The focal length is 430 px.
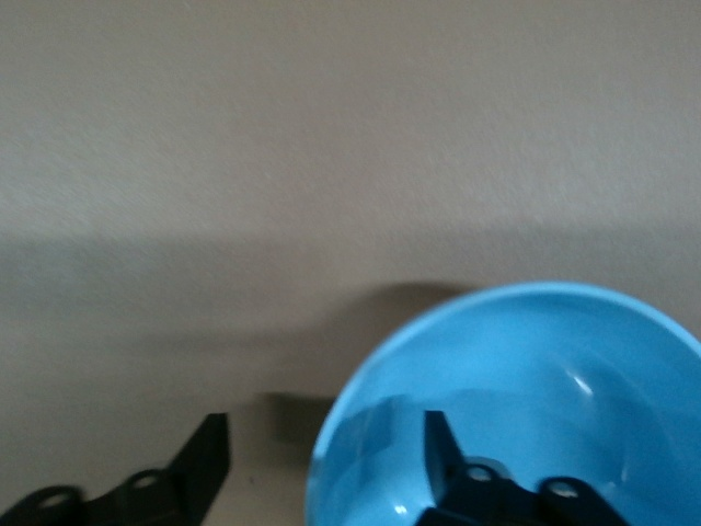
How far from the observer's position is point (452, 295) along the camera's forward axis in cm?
17.2

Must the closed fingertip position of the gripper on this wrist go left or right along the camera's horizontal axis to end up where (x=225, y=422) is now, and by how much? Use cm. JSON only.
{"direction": "left", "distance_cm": 3.6}

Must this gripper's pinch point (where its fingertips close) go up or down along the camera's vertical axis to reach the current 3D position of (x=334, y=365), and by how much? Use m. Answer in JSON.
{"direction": "up", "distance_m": 0.023}

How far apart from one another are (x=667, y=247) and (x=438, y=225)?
0.095 metres

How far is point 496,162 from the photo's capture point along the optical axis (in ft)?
0.545

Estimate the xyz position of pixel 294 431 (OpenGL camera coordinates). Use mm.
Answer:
(-25, -67, -175)

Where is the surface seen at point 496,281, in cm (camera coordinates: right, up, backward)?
(5.8, -0.5, -17.1)

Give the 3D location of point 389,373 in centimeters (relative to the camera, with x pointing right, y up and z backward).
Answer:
(1.3, -3.9, -15.8)

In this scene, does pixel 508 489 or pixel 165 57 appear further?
pixel 165 57

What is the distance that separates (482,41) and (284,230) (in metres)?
0.105

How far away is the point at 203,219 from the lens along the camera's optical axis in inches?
6.49

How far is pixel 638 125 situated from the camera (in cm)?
16.6

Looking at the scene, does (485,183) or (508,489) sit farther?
(485,183)

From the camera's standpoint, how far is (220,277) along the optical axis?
0.167 metres

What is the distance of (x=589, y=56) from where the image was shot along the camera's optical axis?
0.163 meters

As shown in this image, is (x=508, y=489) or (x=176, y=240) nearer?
(x=508, y=489)

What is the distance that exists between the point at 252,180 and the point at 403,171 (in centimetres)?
5.9

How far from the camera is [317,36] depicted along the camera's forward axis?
160 mm

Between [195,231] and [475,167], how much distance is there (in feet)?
0.369

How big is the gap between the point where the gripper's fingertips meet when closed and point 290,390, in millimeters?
21

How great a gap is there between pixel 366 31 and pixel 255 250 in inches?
3.69

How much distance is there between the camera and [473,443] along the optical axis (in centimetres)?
17.1

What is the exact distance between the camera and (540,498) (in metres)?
0.102

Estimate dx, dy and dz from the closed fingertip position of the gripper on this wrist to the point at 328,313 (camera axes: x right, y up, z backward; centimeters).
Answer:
(0.0, 4.4, -0.6)

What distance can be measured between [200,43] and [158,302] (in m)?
0.101
